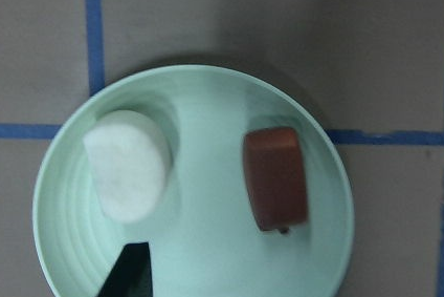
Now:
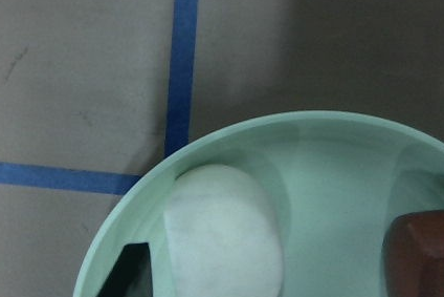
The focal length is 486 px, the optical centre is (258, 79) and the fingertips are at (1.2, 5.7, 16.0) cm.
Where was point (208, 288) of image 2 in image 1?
[116, 184]
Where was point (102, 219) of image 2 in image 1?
[46, 148]
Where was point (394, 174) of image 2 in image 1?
[246, 112]
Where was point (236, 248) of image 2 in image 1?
[131, 156]
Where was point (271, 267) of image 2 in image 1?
[156, 167]
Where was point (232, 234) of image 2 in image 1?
[128, 147]
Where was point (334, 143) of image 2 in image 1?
[202, 93]
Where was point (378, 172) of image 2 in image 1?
[236, 111]
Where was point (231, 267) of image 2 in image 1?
[130, 169]
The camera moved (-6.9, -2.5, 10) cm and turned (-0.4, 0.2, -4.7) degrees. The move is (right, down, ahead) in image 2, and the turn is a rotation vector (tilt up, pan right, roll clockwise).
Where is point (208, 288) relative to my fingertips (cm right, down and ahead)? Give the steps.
In image 1: (116, 184)
Lens distortion: small
With the camera's turn undone = (116, 184) rotated by (0.4, -0.2, 4.7) degrees = (106, 169)
Disparity in y = 169 - 288 = -119 px
Pixels from centre = 169 - 79 = 90 px
Depth = (focal length * move down - pixels from centre * move ahead) / disparity = (486 * (-2.5) - 90 * 10) / (-119) = (-1215 - 900) / (-119) = -2115 / (-119) = 17.8 cm
Right of the camera = (x - centre x) * depth / focal length = (208 - 258) * 17.8 / 486 = -1.8 cm
Down from the camera = (y - centre y) * depth / focal length = (288 - 79) * 17.8 / 486 = 7.7 cm
Offset = (right, down, depth) - fingertips = (-1.8, 7.7, 17.8) - (1.2, 5.7, 16.0) = (-3.0, 2.0, 1.8) cm
Would the fingertips close on that exact spot? no
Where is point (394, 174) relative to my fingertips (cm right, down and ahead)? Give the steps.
In image 1: (246, 112)
Lens distortion: small
With the camera's turn undone = (246, 112) rotated by (0.4, -0.2, 4.7) degrees = (242, 107)
Disparity in x = 242 - 394 = -152 px
Pixels from centre = 242 - 258 = -16 px
Depth = (focal length * move right - pixels from centre * move ahead) / disparity = (486 * (-6.9) - (-16) * 10) / (-152) = (-3353.4 - (-160)) / (-152) = -3193.4 / (-152) = 21.0 cm
Right of the camera = (x - centre x) * depth / focal length = (394 - 258) * 21.0 / 486 = 5.9 cm
Down from the camera = (y - centre y) * depth / focal length = (174 - 79) * 21.0 / 486 = 4.1 cm
Offset = (right, down, depth) - fingertips = (5.9, 4.1, 21.0) - (1.2, 5.7, 16.0) = (4.7, -1.6, 5.0) cm
Would the fingertips close on that exact spot? no
